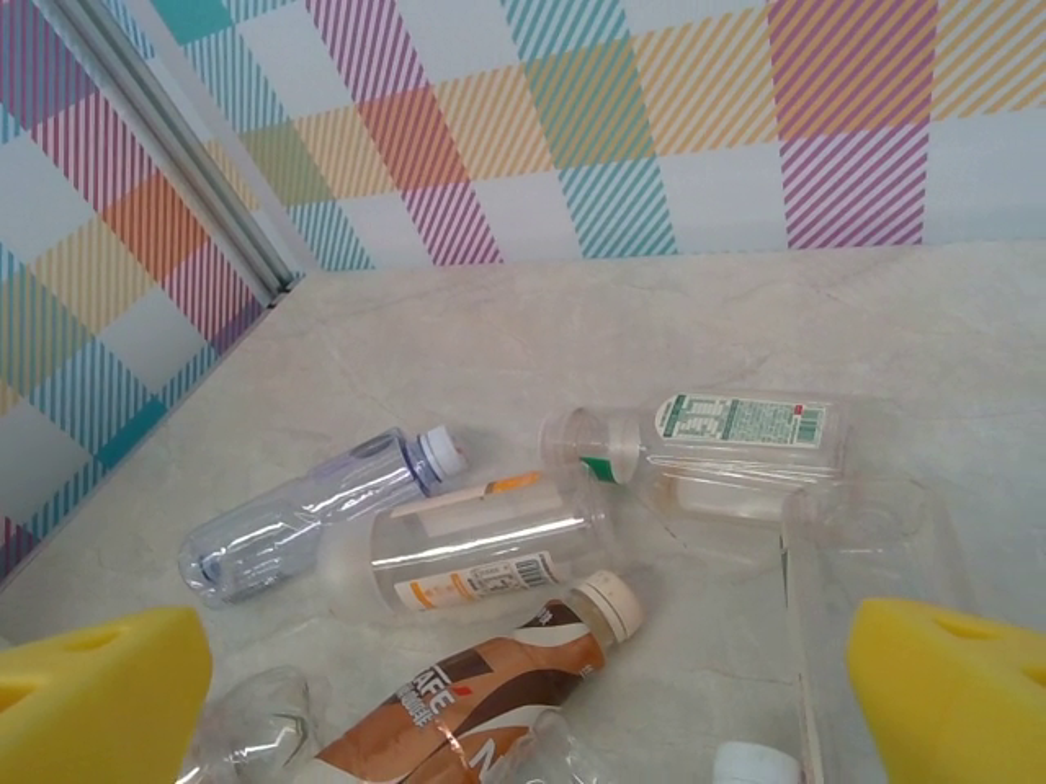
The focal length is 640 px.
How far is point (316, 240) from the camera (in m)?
0.733
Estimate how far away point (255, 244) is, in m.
0.766
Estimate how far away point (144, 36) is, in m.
0.613
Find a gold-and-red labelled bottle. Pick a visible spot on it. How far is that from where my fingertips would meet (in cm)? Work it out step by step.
Where the fingertips would meet: pixel (525, 636), depth ≈ 9.3 cm
Gold-and-red labelled bottle: pixel (460, 714), depth ≈ 25.5 cm
Ahead = object depth - fingertip depth = 25.5 - 9.3 = 16.2 cm
Right of the fingertips ≈ -2.4 cm
Down from the fingertips ≈ 9.3 cm
Straight-line distance = √(ahead² + right² + down²) = √(16.2² + (-2.4)² + 9.3²) = 18.8 cm
